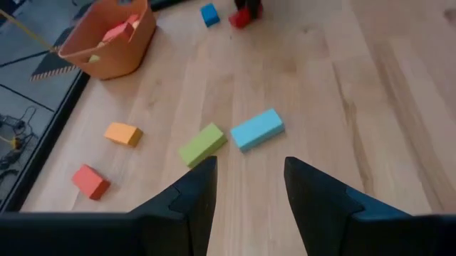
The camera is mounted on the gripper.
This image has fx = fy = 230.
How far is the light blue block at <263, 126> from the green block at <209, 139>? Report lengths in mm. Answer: Looks like 70 mm.
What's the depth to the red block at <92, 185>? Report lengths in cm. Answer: The camera is 31.8 cm from the red block at <92, 185>.
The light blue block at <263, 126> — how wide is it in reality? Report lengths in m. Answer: That'd be about 0.031 m.
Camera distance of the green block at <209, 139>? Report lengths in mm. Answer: I'd say 293 mm.
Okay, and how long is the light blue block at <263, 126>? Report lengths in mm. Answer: close to 60 mm
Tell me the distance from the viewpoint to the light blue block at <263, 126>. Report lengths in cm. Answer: Roughly 27.5 cm.
